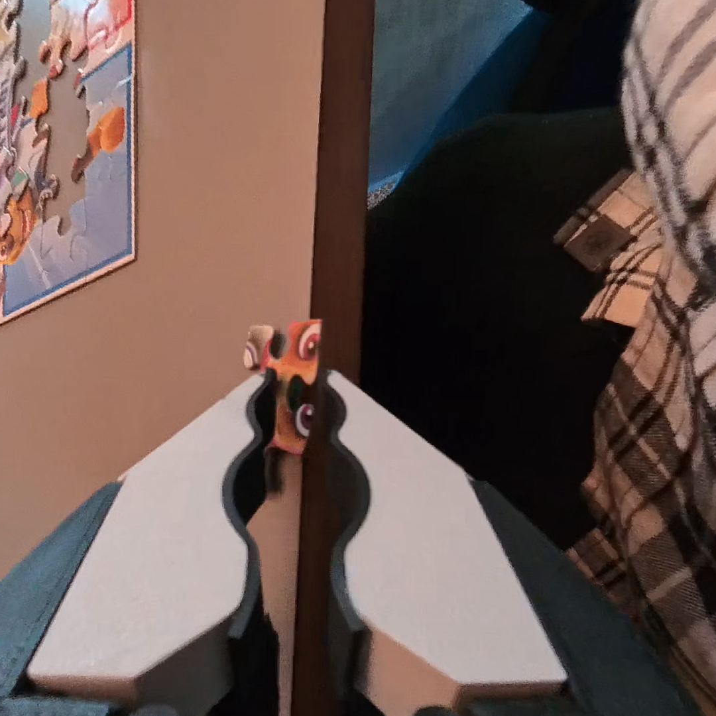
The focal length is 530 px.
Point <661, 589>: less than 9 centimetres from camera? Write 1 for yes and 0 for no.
0
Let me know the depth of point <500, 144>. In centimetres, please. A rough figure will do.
30 centimetres
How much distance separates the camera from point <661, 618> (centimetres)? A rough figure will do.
17 centimetres
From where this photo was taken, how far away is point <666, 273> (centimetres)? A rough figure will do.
16 centimetres
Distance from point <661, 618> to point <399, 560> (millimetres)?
137 millimetres
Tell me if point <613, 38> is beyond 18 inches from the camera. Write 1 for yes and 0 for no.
1
